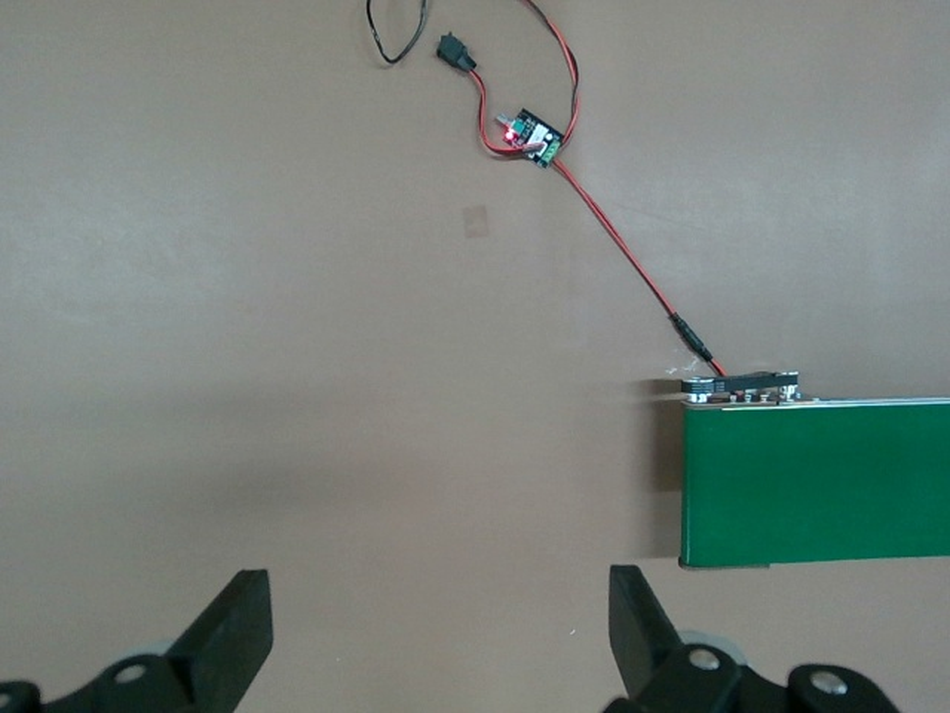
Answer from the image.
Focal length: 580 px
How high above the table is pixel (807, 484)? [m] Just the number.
0.070
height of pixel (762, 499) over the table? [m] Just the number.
0.069
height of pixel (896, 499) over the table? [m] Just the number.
0.072
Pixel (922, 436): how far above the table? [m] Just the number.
0.071
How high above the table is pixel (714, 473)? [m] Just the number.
0.067
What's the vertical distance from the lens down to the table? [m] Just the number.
0.569
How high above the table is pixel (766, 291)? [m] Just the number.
0.000
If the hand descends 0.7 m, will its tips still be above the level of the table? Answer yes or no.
no
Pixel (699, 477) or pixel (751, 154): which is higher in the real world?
pixel (699, 477)
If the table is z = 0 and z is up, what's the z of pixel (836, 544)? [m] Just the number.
0.072
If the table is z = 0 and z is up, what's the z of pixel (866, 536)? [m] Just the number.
0.072
